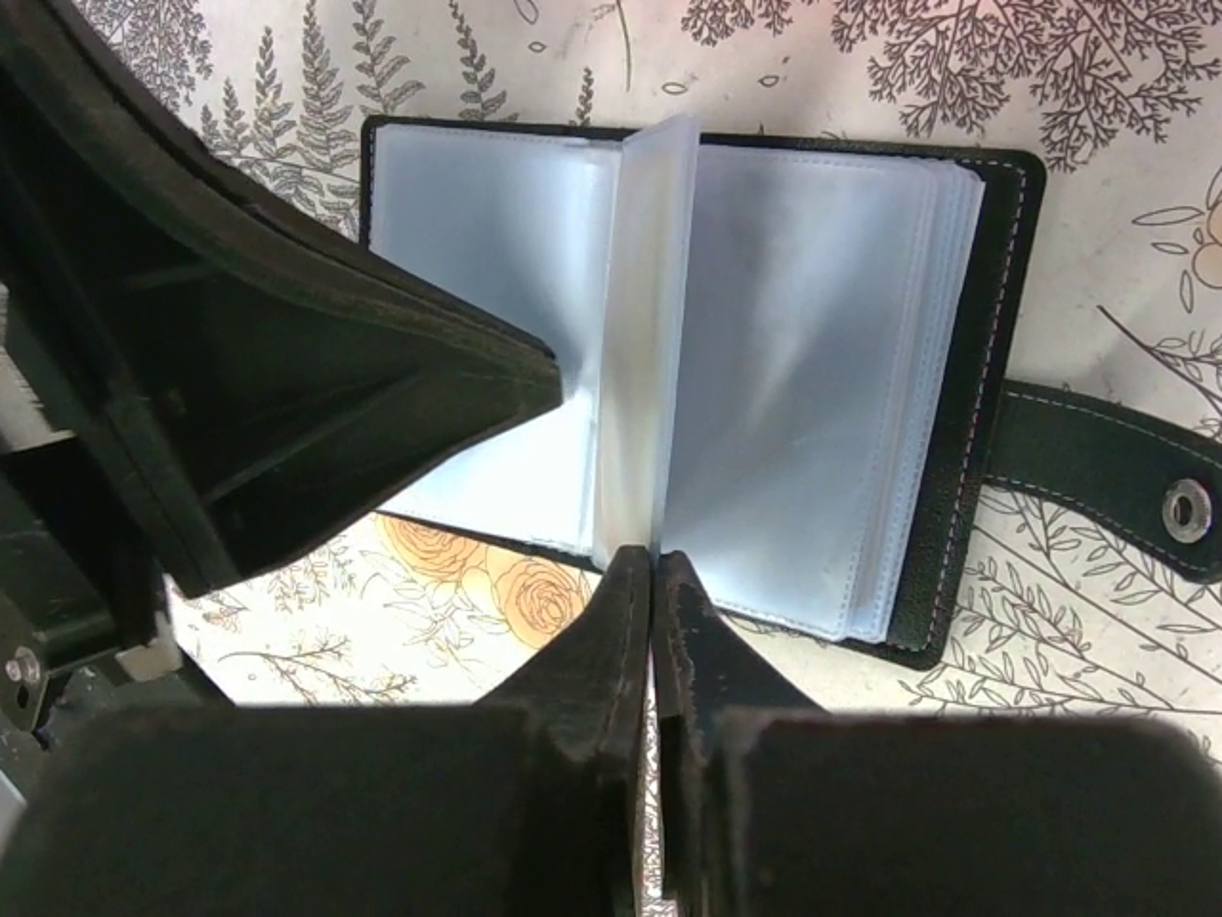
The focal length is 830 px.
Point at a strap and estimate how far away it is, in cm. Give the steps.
Pixel: (1093, 457)
Opposite edges: (1103, 524), (1154, 419)
Span in pixels = sqrt((1154 - 1103)^2 + (524 - 419)^2) = 117 px
Real span: about 2.1 cm
Distance = focal length * real span / span in pixels = 830 * 2.1 / 117 = 14.9 cm
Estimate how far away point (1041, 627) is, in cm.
16.6
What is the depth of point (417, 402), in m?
0.164
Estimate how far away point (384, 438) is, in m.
0.165
